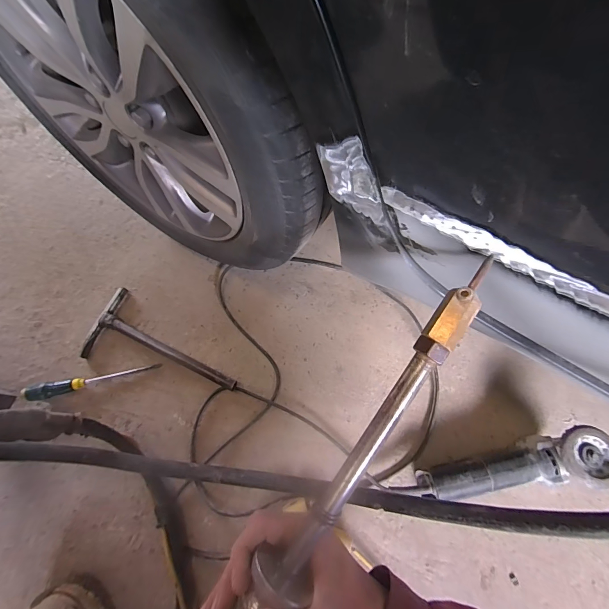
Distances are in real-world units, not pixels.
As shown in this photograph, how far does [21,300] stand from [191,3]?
73.9cm

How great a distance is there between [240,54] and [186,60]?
0.169 ft

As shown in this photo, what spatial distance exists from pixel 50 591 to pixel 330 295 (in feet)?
2.140

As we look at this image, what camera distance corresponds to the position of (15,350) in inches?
26.53

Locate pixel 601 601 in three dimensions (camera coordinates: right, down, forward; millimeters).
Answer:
(464, 464, 513)

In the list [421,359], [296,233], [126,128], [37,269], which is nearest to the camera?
[421,359]

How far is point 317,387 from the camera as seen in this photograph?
2.072 feet

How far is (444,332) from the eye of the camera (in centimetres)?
22.9

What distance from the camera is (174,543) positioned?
21.21 inches

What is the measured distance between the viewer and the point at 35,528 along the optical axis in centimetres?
55.9

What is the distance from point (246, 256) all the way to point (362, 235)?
0.895 ft

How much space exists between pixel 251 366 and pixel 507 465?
470 millimetres

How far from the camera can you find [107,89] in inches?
16.76

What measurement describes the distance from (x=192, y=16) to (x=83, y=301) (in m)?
0.637

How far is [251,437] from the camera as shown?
1.973 feet

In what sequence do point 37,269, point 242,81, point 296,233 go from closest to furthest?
point 242,81, point 296,233, point 37,269

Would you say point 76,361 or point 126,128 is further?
point 76,361

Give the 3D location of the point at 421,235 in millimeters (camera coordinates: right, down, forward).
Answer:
(98, -57, 273)

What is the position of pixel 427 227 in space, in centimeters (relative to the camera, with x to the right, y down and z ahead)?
(9.8, -6.1, 26.1)

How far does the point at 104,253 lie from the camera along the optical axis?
75.4cm

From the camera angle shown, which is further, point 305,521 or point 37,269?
point 37,269

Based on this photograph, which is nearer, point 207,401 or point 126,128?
point 126,128

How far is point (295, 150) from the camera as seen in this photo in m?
0.323
